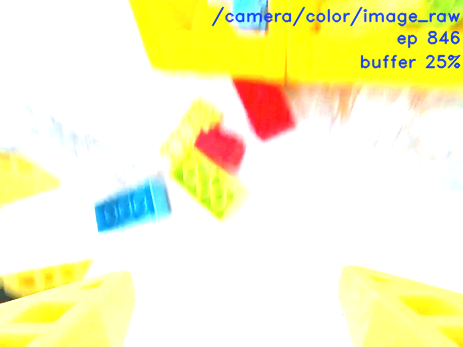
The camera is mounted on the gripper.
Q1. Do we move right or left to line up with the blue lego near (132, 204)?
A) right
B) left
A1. B

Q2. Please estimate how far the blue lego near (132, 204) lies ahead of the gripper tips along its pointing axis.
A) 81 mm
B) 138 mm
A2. B

